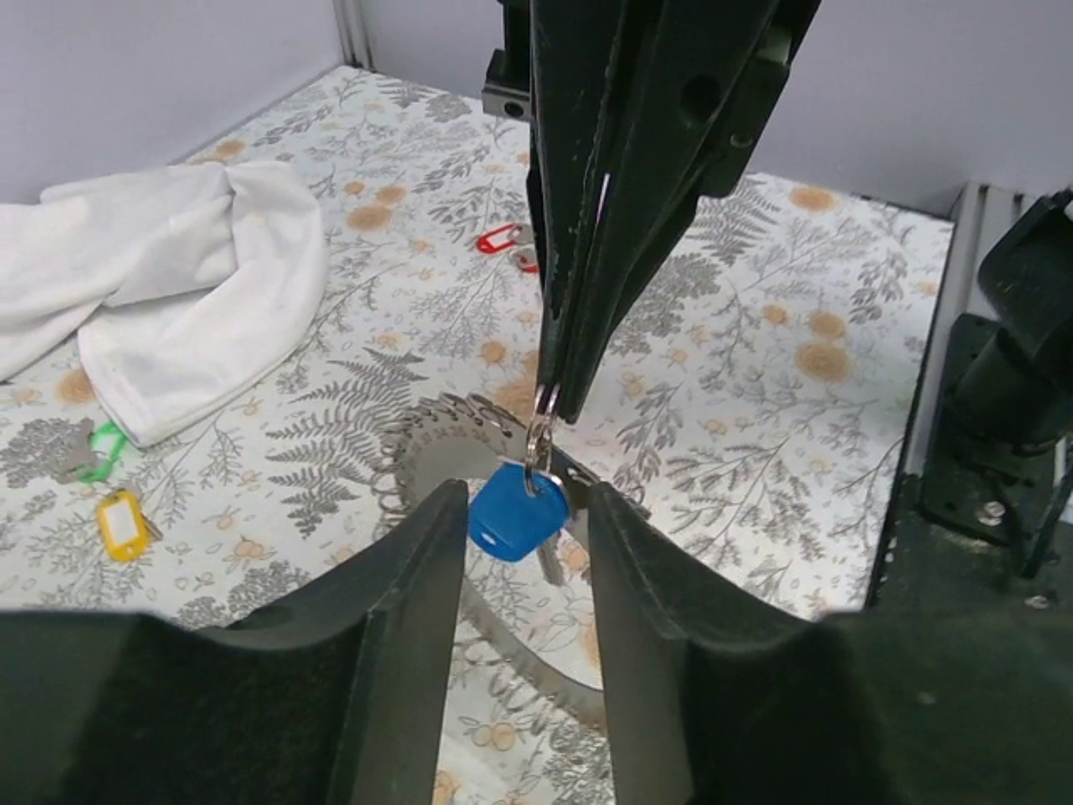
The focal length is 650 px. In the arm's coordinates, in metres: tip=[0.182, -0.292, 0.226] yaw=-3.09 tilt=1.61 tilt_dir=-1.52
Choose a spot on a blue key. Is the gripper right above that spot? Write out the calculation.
Blue key: at (512, 520)
Where the gripper would land: (524, 542)
Gap right in the picture ≈ -0.004 m
Gap up in the picture ≈ 0.005 m
Picture right, in the arm's axes = (cos(yaw), sin(yaw)) = (cos(-3.09), sin(-3.09)) = (-0.999, -0.052)
Picture up, in the arm's axes = (-sin(yaw), cos(yaw)) = (0.052, -0.999)
Move = gap right × picture right + gap up × picture up = -0.004 × (-0.999, -0.052) + 0.005 × (0.052, -0.999) = (0.004, -0.005) m
Goal = tip + move = (0.182, -0.292) + (0.004, -0.005) = (0.186, -0.297) m
Length of the move = √(0.004² + (-0.005)²) = 0.006 m
Lined up (within 0.02 m)? 0.006 < 0.02, so yes
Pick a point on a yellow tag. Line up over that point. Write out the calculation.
Yellow tag: at (121, 520)
Where the gripper would land: (524, 542)
Gap right in the picture ≈ -0.245 m
Gap up in the picture ≈ 0.125 m
Picture right, in the arm's axes = (cos(yaw), sin(yaw)) = (cos(-3.09), sin(-3.09)) = (-0.999, -0.052)
Picture up, in the arm's axes = (-sin(yaw), cos(yaw)) = (0.052, -0.999)
Move = gap right × picture right + gap up × picture up = -0.245 × (-0.999, -0.052) + 0.125 × (0.052, -0.999) = (0.251, -0.112) m
Goal = tip + move = (0.182, -0.292) + (0.251, -0.112) = (0.433, -0.404) m
Length of the move = √(0.251² + (-0.112)²) = 0.275 m
Lined up to begin with (within 0.02 m)? 0.275 ≥ 0.02, so no
